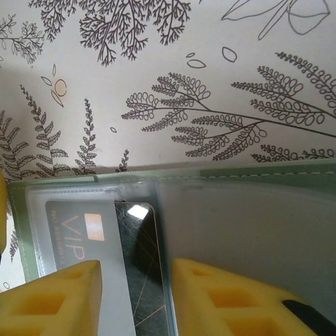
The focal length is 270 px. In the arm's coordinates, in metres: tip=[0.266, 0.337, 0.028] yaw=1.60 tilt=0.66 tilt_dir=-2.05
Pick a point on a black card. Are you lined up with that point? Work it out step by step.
Black card: pixel (143, 279)
Going straight down, the gripper lands at: (154, 258)
Gap right in the picture ~ -0.005 m
Gap up in the picture ~ -0.010 m
Picture right, in the arm's axes = (cos(yaw), sin(yaw)) = (cos(1.60), sin(1.60)) = (-0.029, 1.000)
Picture up, in the arm's axes = (-sin(yaw), cos(yaw)) = (-1.000, -0.029)
Move = gap right * picture right + gap up * picture up = -0.005 * (-0.029, 1.000) + (-0.010) * (-1.000, -0.029) = (0.010, -0.005) m
Target = tip + move = (0.266, 0.337) + (0.010, -0.005) = (0.276, 0.332) m
Length of the move = sqrt(0.010**2 + (-0.005)**2) = 0.011 m
Lined up (within 0.02 m)? 0.011 < 0.02, so yes
